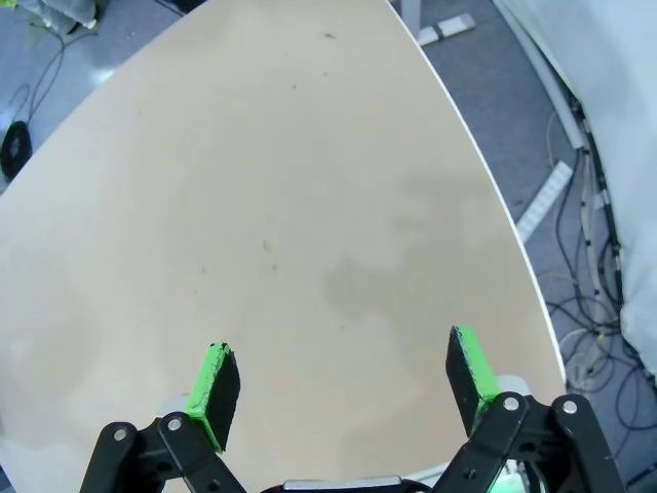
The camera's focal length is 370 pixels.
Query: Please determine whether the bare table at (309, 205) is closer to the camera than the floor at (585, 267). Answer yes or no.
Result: yes
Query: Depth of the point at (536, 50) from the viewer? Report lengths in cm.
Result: 104.7
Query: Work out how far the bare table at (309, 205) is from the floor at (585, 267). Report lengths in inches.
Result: 44.6
